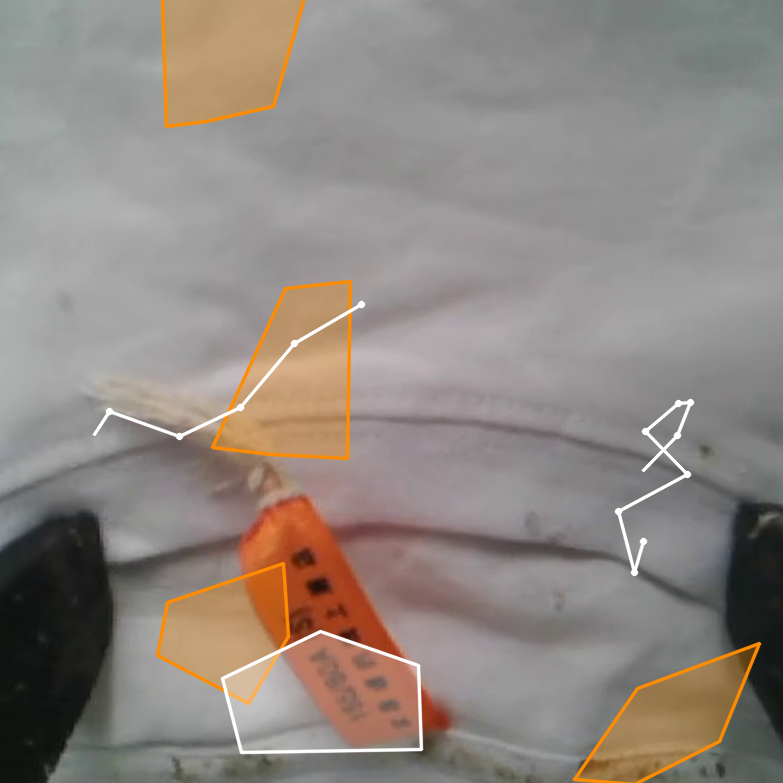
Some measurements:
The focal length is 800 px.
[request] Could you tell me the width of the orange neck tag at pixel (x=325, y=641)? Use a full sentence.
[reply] The breadth of the orange neck tag at pixel (x=325, y=641) is about 0.013 metres.
